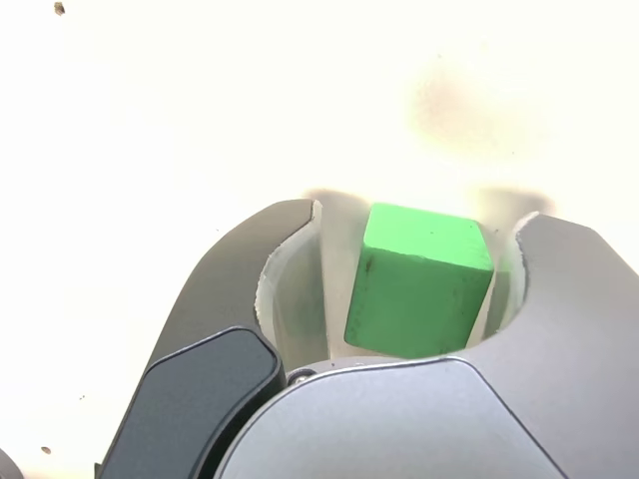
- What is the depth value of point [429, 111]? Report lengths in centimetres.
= 13.4
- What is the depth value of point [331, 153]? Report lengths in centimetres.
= 14.8
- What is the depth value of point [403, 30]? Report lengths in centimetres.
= 12.6
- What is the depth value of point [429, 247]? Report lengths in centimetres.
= 12.0
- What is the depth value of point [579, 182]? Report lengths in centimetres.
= 13.4
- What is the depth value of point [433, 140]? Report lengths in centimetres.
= 13.8
